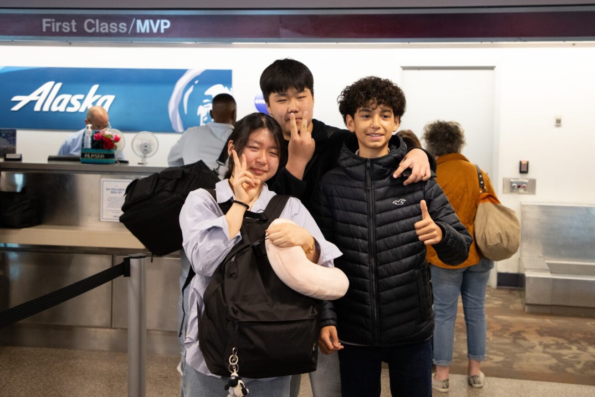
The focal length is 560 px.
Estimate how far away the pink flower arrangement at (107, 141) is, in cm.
445.3
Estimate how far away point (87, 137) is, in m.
4.793
